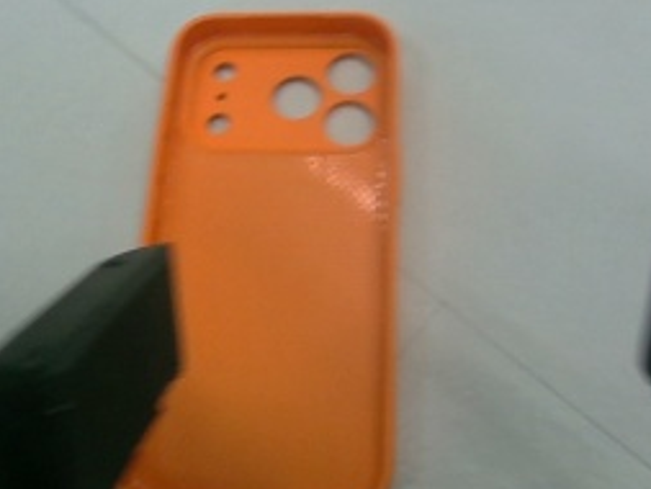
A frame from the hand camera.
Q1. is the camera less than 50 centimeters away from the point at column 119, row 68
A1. Yes

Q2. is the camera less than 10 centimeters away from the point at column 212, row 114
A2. No

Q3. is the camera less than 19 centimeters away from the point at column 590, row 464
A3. Yes

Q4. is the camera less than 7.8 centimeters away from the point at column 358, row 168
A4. No

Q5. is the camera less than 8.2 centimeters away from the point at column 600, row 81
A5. No

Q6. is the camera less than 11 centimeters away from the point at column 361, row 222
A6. No

